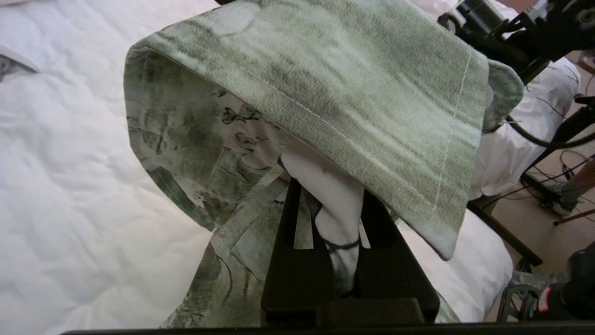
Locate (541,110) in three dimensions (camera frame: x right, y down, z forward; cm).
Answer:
(82.7, -21.4, 99.8)

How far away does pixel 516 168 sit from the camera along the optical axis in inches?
38.92

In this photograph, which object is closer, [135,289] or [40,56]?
[135,289]

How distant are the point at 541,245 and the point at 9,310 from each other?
75.98 inches

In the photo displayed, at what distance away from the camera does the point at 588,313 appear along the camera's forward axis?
0.39 m

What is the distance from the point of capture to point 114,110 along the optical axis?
20.69 inches

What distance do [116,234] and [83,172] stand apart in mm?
117

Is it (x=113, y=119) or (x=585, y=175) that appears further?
(x=585, y=175)

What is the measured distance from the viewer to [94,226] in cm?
40.0

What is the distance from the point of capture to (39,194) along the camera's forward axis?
405mm

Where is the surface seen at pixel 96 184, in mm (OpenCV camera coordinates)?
(-298, 16, 437)

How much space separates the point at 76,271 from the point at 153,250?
0.09 m

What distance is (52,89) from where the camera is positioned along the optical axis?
0.51m

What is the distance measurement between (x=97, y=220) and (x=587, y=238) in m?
2.17

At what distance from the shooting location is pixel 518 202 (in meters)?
1.62

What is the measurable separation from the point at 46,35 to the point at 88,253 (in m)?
0.49

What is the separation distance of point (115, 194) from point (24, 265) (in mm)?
129

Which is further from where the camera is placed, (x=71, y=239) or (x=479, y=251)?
(x=479, y=251)

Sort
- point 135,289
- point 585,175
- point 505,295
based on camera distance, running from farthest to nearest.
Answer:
point 585,175 → point 505,295 → point 135,289

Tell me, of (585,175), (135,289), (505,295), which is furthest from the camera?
(585,175)

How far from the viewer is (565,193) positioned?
62.71 inches

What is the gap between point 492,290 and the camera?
0.53 m

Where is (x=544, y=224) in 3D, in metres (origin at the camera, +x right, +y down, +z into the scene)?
(1.312, 0.273, 1.570)
